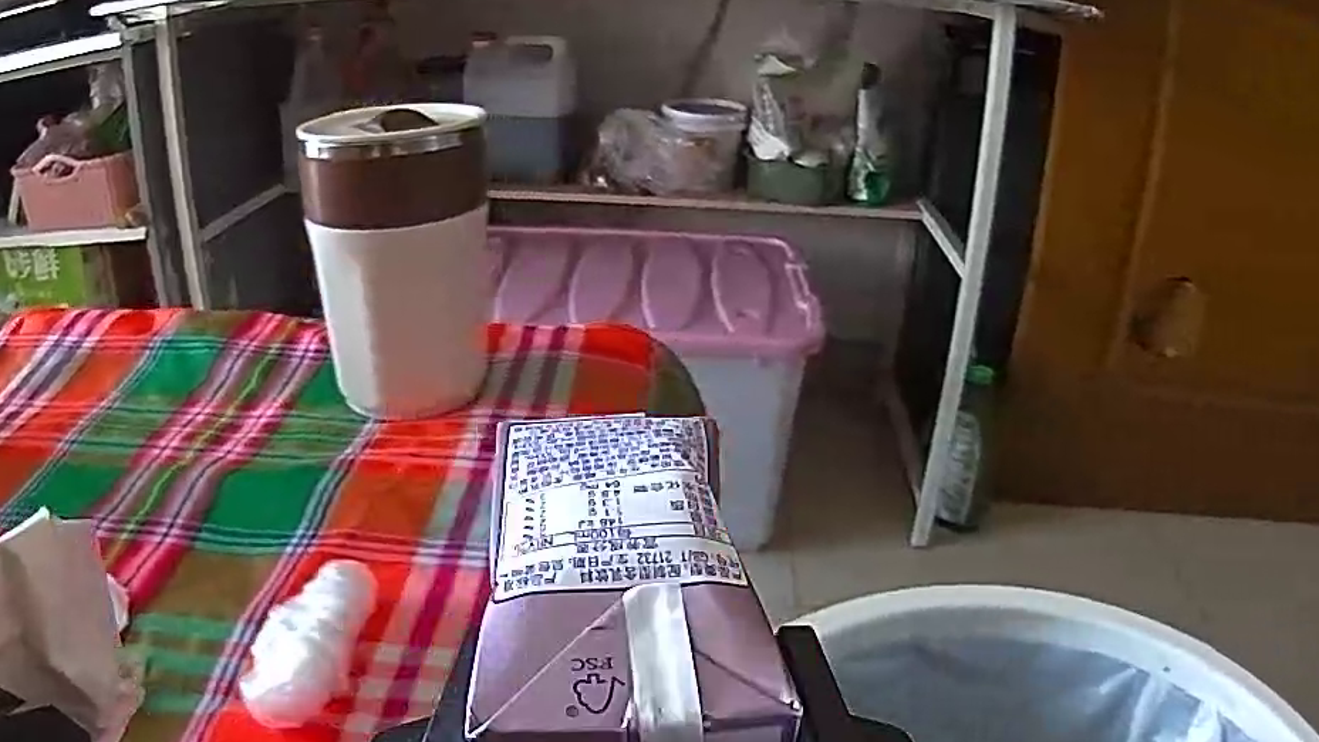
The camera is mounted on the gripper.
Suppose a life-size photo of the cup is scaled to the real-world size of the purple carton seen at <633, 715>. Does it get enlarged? no
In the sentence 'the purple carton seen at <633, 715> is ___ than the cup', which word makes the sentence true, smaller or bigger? smaller
